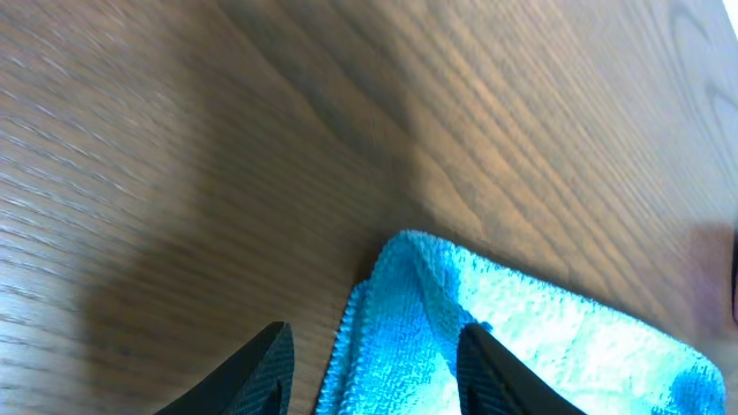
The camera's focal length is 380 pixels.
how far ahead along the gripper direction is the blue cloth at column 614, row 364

About 3.3 inches, forward only.

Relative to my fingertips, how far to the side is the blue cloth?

Estimate: 5.6 inches to the right.

